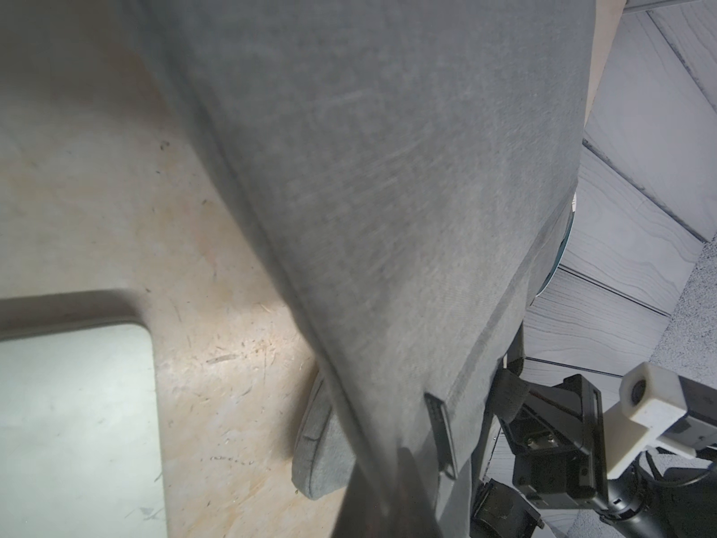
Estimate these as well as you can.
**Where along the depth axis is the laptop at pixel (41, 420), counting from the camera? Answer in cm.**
12 cm.

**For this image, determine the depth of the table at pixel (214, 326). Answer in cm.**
17 cm.

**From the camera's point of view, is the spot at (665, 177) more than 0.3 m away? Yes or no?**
Yes.

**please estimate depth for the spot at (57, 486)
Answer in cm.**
13 cm.

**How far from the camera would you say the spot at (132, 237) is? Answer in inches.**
5 in.

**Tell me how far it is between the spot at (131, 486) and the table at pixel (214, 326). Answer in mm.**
81 mm.

